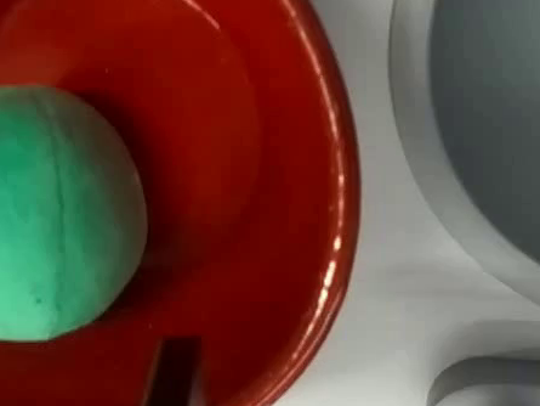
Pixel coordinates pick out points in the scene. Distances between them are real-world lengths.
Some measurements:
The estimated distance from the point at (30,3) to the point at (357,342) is 0.144 m.
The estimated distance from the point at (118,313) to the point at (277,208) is 0.060 m.
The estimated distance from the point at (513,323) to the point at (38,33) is 0.168 m.
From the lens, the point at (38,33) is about 0.272 m away.
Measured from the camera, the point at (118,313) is 0.264 m away.
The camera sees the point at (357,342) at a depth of 0.285 m.
